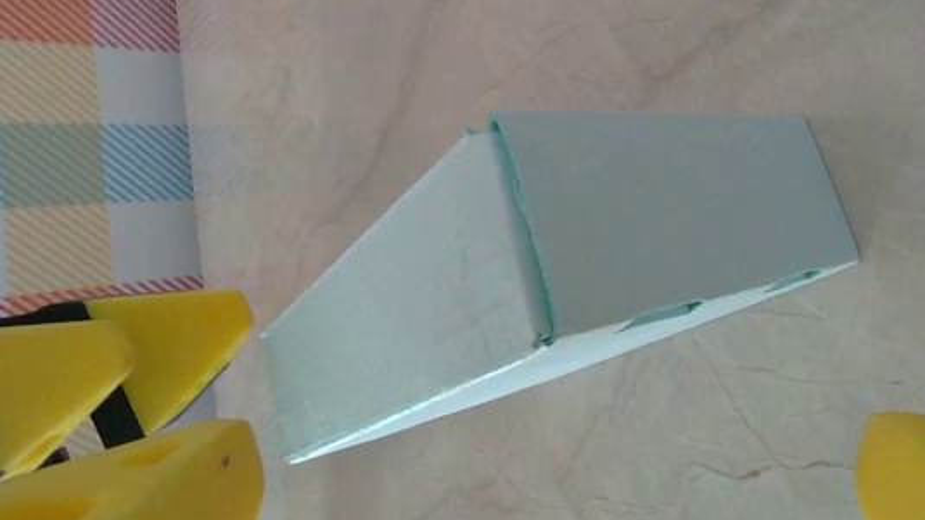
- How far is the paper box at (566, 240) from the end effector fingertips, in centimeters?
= 3.6
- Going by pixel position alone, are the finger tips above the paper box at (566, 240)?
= no
